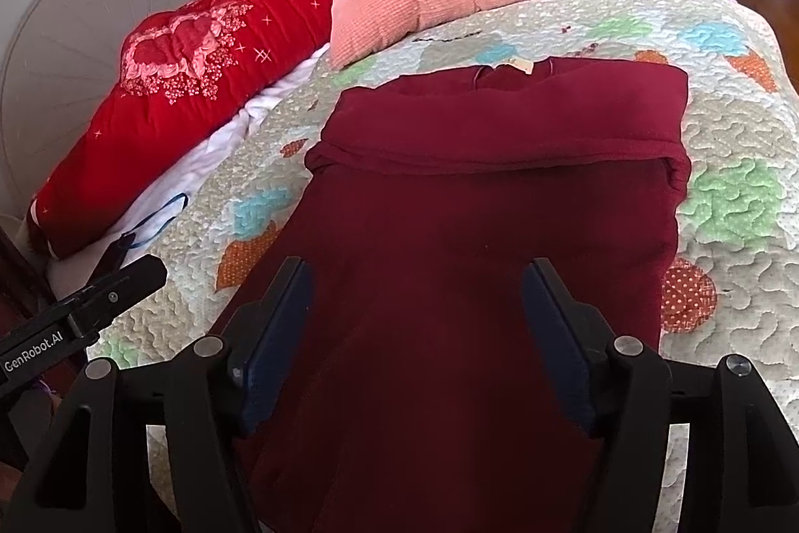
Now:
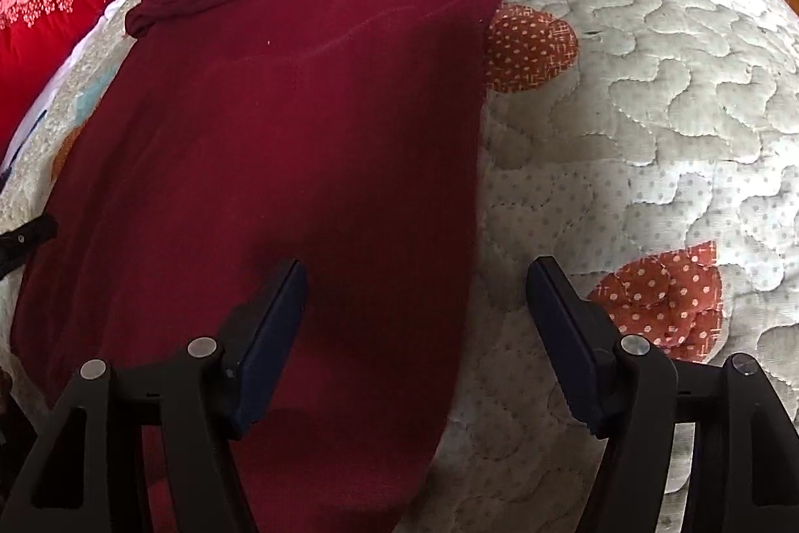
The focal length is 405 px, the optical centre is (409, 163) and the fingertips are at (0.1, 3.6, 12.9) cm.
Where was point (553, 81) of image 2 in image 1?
[699, 327]
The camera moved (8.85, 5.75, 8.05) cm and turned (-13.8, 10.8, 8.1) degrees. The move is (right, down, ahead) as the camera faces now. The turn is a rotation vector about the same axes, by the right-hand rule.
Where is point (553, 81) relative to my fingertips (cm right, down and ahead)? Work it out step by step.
In image 1: (699, 327)
Lens distortion: too large to triangulate
Depth by eye: about 14.6 cm
Right of the camera: about 5.5 cm
Down from the camera: about -3.2 cm
Offset = (right, down, depth) - fingertips = (5.5, -3.2, 14.6) - (0.1, 3.6, 12.9) = (5.4, -6.8, 1.7) cm
Would closing now pinch that exact spot? no
